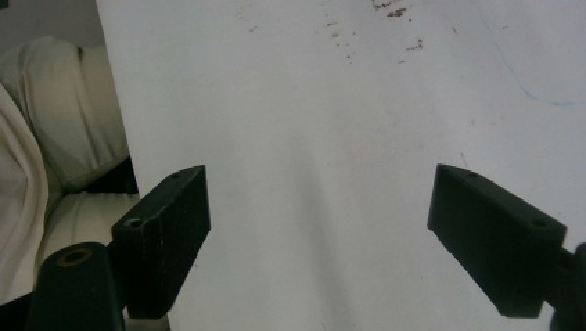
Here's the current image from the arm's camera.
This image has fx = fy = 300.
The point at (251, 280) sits 21.0cm from the camera.
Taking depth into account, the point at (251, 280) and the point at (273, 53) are 17.4cm apart.
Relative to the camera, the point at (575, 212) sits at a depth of 20.8cm.
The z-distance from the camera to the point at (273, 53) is 24.2cm.
